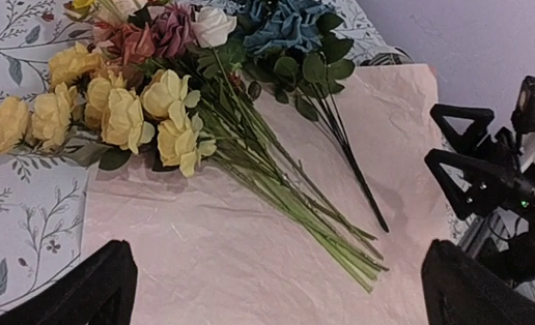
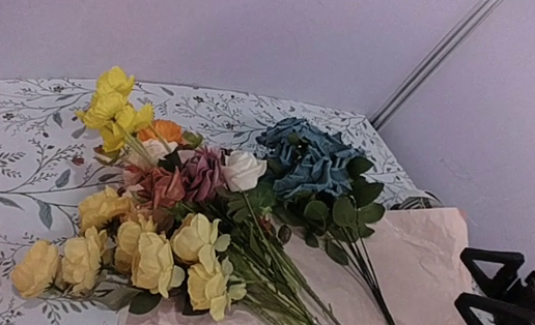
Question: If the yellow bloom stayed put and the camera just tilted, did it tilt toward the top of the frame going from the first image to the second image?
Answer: yes

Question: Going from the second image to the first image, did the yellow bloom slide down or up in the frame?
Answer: up

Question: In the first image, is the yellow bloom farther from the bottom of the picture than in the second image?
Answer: yes

